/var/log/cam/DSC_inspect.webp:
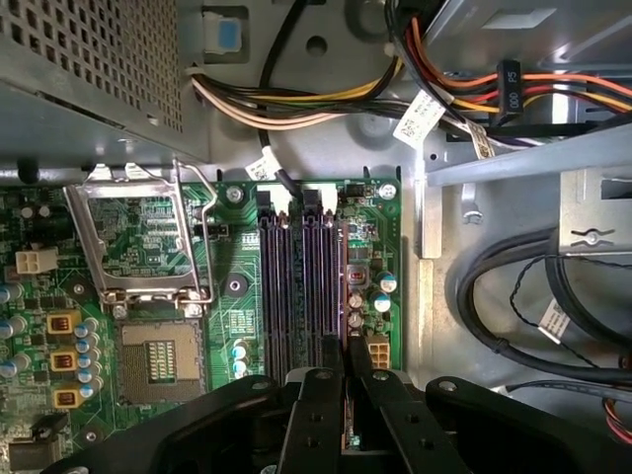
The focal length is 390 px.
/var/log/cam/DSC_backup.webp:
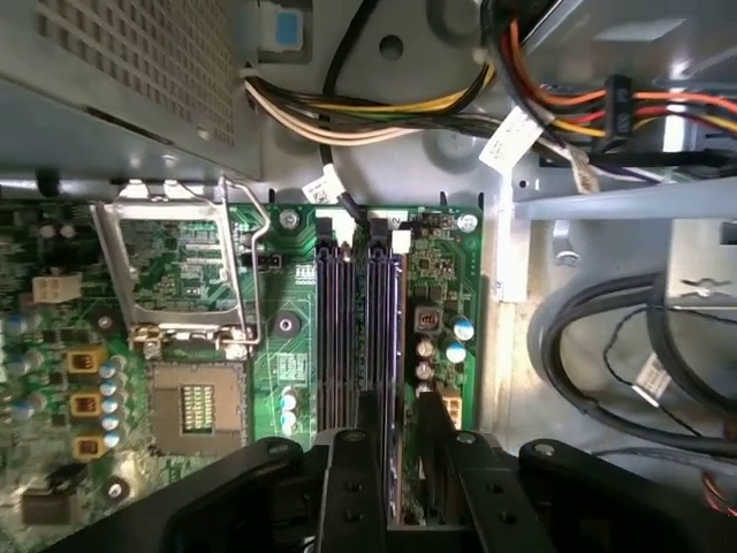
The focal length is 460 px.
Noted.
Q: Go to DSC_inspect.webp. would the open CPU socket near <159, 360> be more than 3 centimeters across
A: yes
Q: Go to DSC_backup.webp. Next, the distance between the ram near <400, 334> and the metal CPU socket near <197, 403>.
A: 9.1 centimeters
